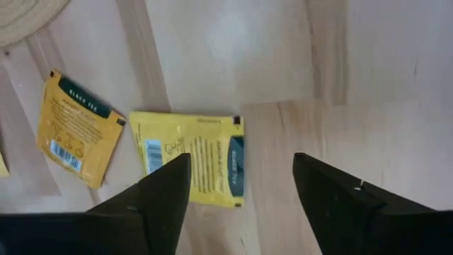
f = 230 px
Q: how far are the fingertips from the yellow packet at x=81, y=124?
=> 13.0 cm from the fingertips.
